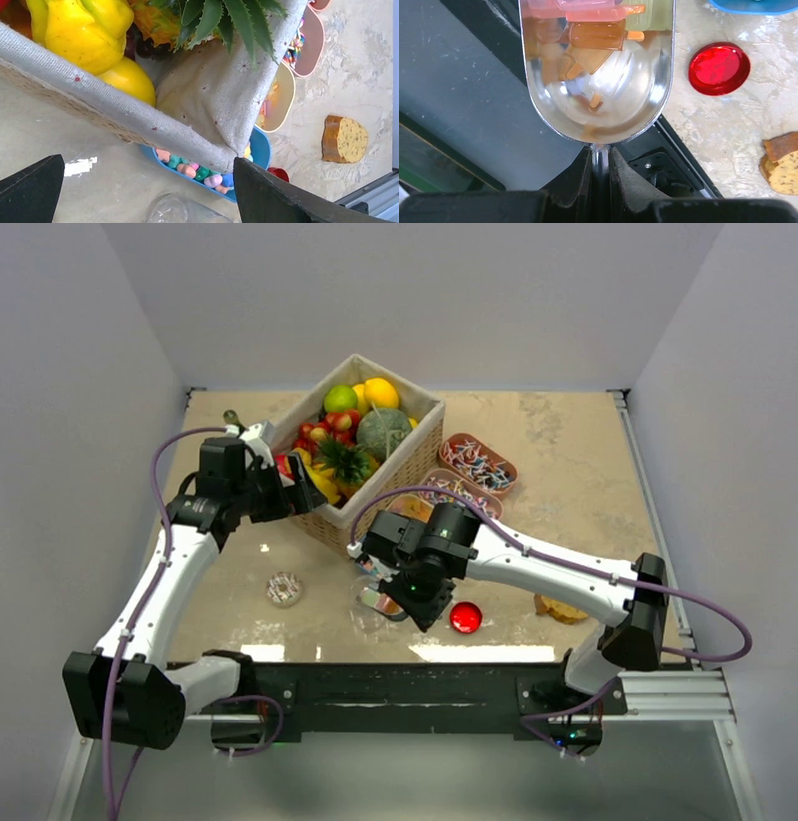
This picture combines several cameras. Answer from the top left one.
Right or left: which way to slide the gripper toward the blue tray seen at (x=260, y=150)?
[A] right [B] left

[A] right

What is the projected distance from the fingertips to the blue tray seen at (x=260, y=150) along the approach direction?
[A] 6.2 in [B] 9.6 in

[A] 6.2 in

